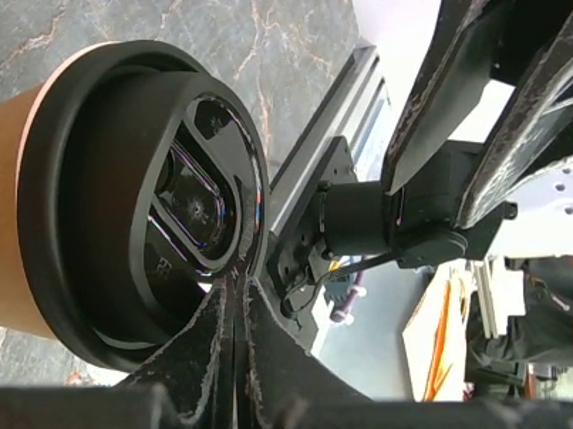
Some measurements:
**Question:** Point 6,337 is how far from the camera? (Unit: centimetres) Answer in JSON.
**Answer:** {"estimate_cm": 20.9}

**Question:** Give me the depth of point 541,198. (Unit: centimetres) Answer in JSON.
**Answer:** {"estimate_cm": 39.8}

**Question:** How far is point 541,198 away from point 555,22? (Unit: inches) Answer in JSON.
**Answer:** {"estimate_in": 9.2}

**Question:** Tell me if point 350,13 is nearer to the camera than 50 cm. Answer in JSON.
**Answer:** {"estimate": false}

